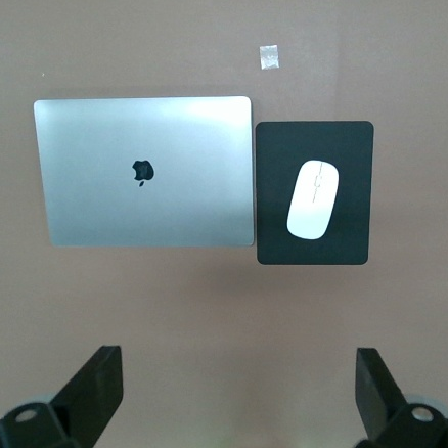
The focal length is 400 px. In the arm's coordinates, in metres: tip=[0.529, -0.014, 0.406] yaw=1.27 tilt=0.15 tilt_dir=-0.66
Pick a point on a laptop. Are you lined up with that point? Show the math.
Laptop: pixel (142, 172)
Going straight down, the gripper lands at: (272, 185)
Offset right in the image ~ -0.181 m
Offset up in the image ~ 0.024 m
Image right, in the arm's axes = (cos(yaw), sin(yaw)) = (cos(1.27), sin(1.27)) = (0.296, 0.955)
Image up, in the arm's axes = (-sin(yaw), cos(yaw)) = (-0.955, 0.296)
Move = offset right * image right + offset up * image up = -0.181 * (0.296, 0.955) + 0.024 * (-0.955, 0.296) = (-0.076, -0.166) m
New position = tip + move = (0.529, -0.014) + (-0.076, -0.166) = (0.453, -0.180) m
Distance to move = sqrt((-0.076)**2 + (-0.166)**2) = 0.183 m
Lined up (within 0.02 m)? 0.183 >= 0.02, so no
